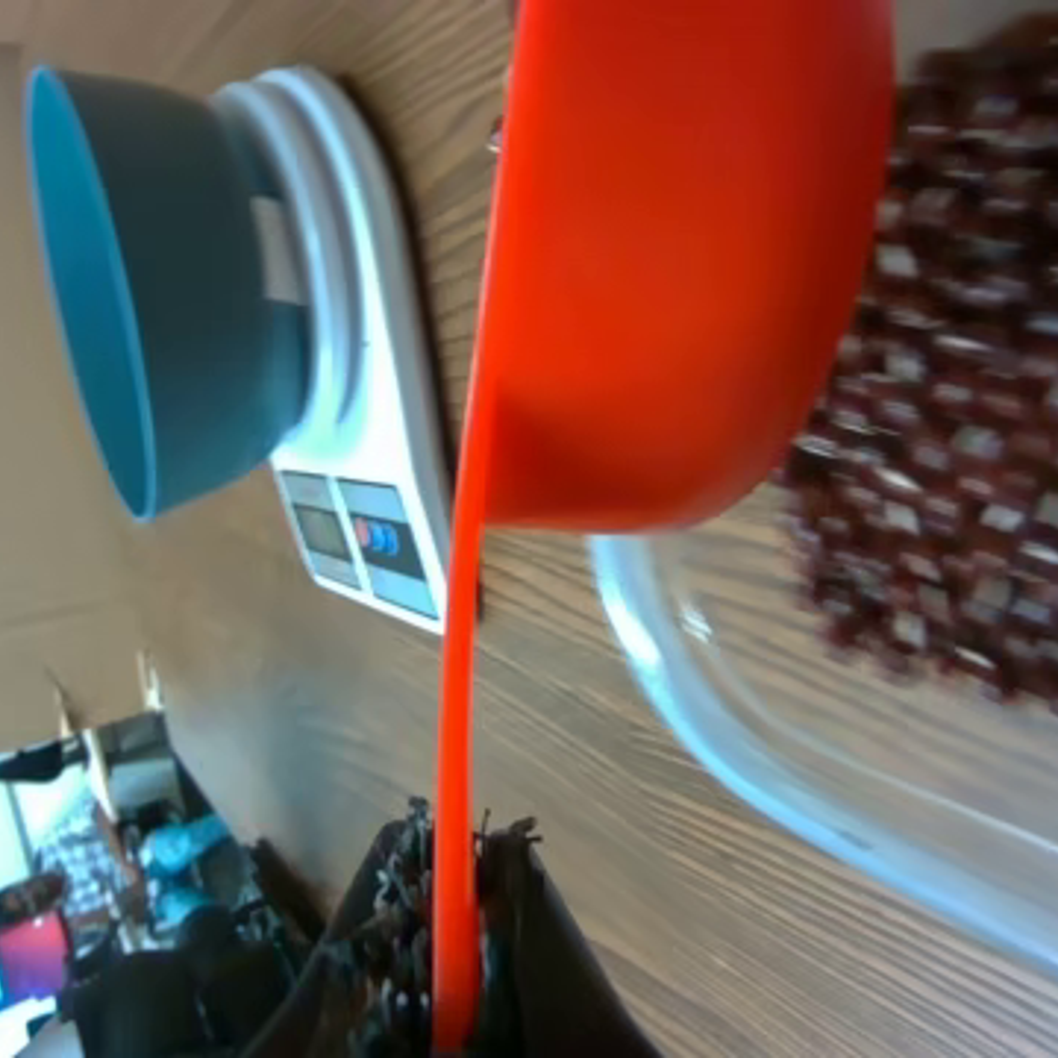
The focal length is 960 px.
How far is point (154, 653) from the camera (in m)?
1.13
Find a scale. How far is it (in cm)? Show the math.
Position in the image: (357, 459)
Edges: (295, 70), (383, 609)
Span in pixels = √((383 - 295)² + (609 - 70)²) = 546 px
Physical span ≈ 21.3 cm
Depth = focal length · physical span / span in pixels = 960 · 21.3 / 546 = 37.5 cm
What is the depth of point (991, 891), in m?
0.20
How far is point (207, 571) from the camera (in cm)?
77.4
